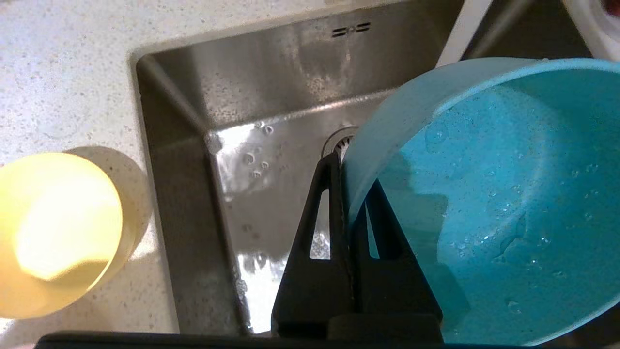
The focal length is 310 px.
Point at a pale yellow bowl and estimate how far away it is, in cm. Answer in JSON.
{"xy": [61, 210], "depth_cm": 27.7}
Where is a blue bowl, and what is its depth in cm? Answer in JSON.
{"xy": [487, 146], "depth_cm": 15.1}
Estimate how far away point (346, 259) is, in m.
0.09
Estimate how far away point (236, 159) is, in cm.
50.9
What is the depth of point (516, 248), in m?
0.15
